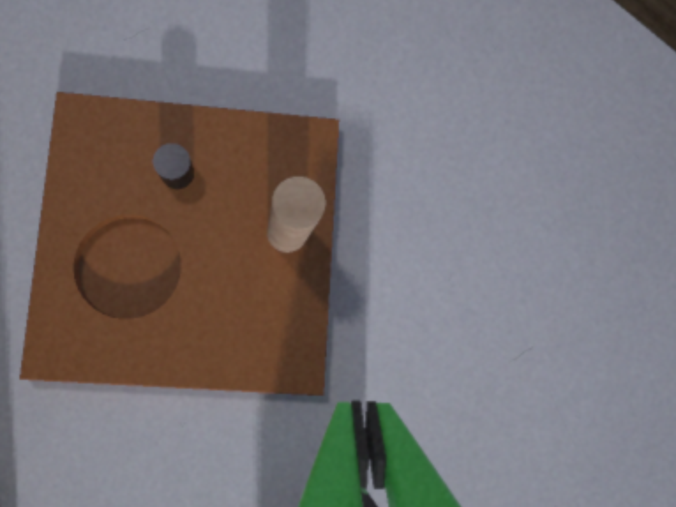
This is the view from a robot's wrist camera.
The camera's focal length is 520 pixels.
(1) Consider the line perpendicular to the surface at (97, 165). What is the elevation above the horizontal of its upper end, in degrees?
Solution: 90 degrees
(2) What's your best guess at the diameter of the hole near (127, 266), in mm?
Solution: 36 mm
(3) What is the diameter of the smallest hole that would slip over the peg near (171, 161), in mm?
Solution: 12 mm
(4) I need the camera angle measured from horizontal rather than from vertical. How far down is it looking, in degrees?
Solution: 78 degrees
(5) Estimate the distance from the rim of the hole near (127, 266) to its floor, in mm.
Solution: 6 mm
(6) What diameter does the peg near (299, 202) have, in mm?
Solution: 14 mm
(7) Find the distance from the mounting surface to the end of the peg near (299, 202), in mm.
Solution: 47 mm
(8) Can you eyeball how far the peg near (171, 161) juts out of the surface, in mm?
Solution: 14 mm
